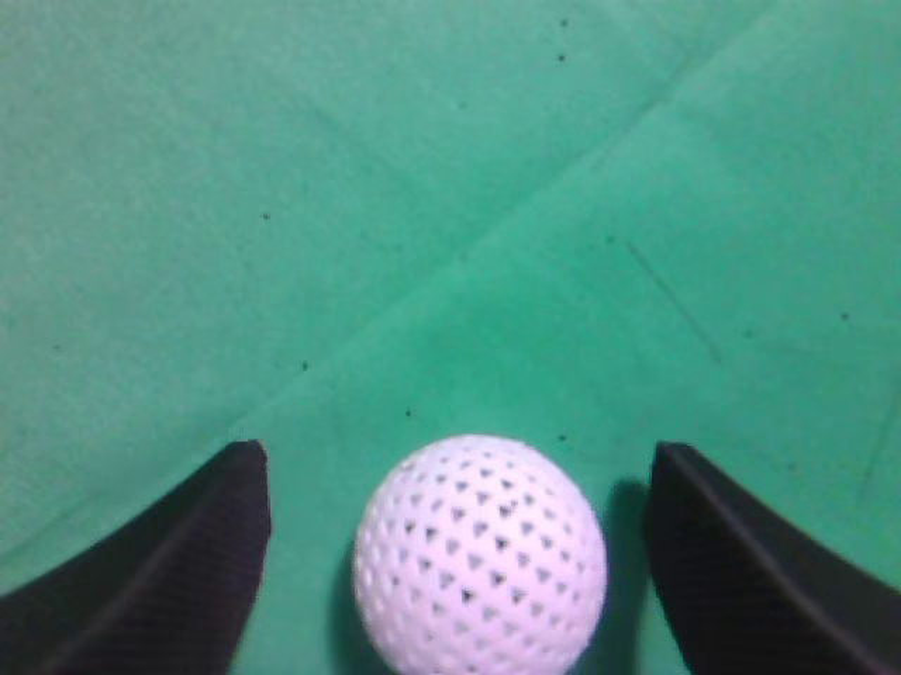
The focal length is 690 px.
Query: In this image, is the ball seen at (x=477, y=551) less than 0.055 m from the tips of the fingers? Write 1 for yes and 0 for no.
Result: 1
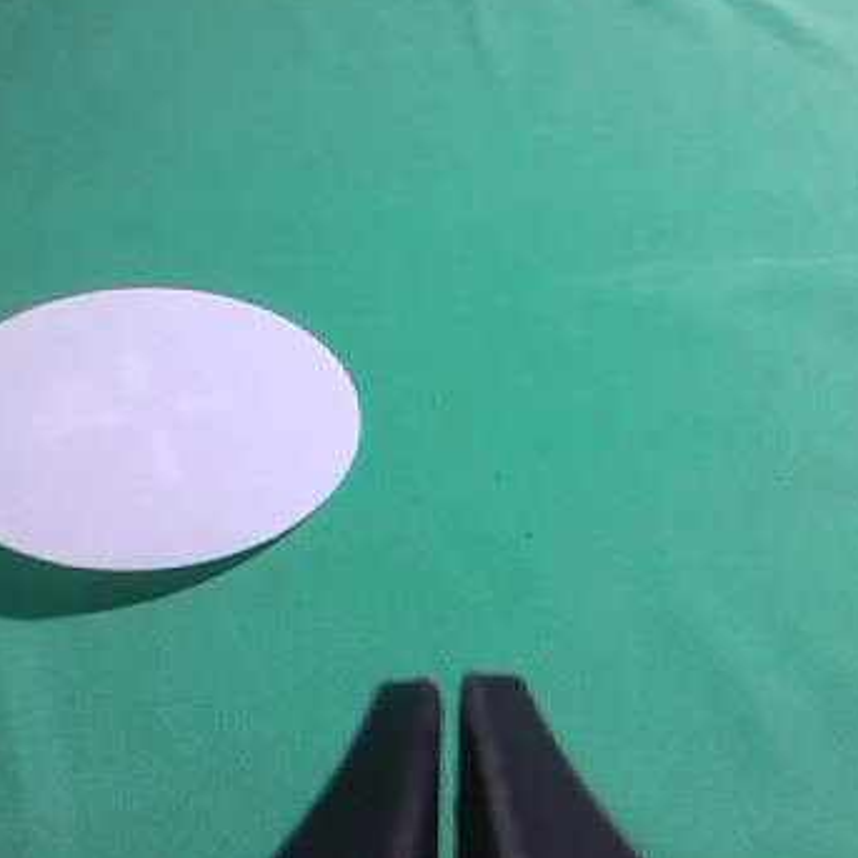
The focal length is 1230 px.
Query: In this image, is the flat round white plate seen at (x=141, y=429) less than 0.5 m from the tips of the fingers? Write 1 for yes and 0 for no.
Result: 1
